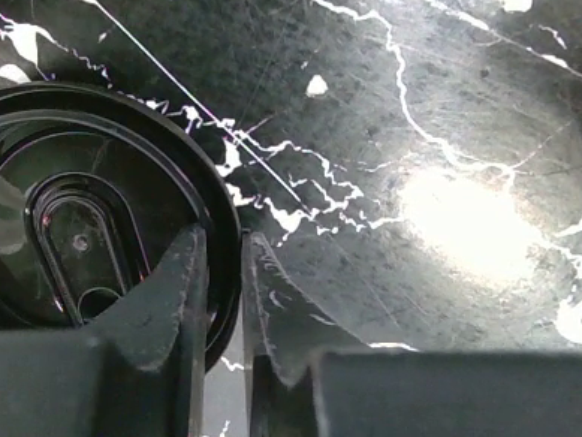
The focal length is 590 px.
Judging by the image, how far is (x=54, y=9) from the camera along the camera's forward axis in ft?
0.442

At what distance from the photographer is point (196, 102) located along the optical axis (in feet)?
0.474

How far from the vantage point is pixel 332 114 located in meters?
0.145

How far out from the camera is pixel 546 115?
0.472 ft

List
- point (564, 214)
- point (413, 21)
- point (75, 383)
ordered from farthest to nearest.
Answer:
point (564, 214), point (413, 21), point (75, 383)

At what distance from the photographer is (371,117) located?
14.5 cm

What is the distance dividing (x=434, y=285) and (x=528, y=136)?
0.153ft

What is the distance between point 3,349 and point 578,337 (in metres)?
0.170

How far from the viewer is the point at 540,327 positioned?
17.0cm

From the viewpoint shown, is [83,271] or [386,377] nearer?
[386,377]

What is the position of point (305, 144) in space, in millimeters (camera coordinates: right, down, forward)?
(4, -19, 149)

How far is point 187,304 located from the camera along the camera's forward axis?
10.4 centimetres

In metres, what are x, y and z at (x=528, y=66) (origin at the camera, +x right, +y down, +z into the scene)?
(0.055, -0.036, 0.139)

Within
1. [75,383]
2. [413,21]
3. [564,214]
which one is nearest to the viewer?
[75,383]

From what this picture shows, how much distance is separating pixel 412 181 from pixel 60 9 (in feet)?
0.322

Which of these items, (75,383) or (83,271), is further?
(83,271)

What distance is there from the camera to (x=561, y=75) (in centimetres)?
13.9

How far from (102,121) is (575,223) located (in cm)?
12.3

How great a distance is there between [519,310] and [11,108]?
0.145 m

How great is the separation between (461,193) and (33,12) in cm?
11.7

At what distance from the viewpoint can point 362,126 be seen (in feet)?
0.479

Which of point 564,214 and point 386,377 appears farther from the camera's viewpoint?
point 564,214

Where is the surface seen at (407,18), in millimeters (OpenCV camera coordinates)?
(27, -46, 134)
